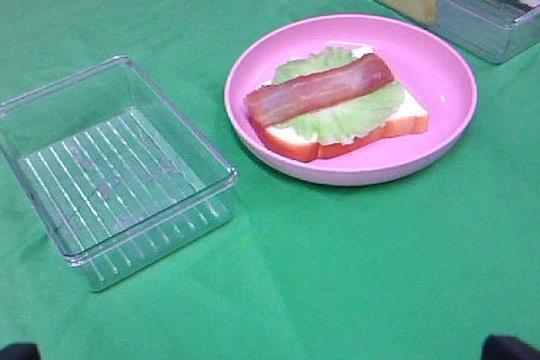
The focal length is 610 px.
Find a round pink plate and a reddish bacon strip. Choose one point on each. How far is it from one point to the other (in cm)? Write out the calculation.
Round pink plate: pixel (424, 63), depth ≈ 55.7 cm
Reddish bacon strip: pixel (274, 104), depth ≈ 51.2 cm
Offset across the image ≈ 14.5 cm
Depth offset = 55.7 - 51.2 = 4.5 cm
Straight-line distance = √(offset across the image² + depth offset²) = √(14.5² + 4.5²) = 15.2 cm
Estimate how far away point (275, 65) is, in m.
0.571
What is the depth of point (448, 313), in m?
0.406
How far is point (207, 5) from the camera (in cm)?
67.9
